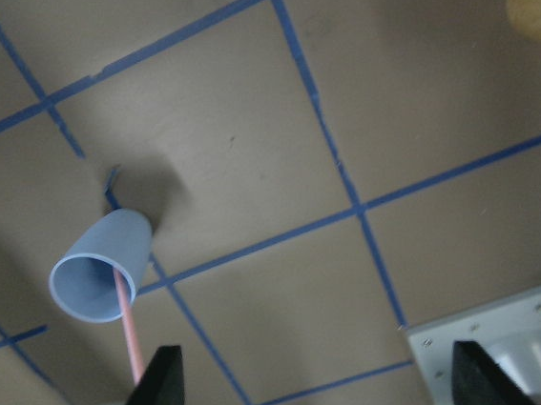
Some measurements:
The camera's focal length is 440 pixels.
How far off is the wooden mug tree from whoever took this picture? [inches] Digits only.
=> no wooden mug tree in view
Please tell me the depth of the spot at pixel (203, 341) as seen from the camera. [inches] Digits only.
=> 22.0
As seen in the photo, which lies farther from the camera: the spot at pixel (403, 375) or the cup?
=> spot at pixel (403, 375)
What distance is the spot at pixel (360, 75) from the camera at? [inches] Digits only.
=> 16.7
